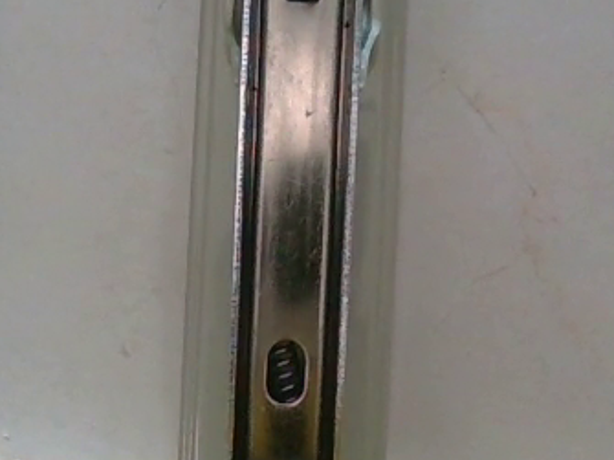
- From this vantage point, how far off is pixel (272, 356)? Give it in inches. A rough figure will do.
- 4 in
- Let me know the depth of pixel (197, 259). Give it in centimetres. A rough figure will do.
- 13 cm
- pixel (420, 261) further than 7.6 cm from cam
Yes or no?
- yes
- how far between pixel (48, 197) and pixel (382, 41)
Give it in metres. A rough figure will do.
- 0.06 m
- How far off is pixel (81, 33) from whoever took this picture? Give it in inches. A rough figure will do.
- 5 in
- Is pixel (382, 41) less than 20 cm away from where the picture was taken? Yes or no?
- yes
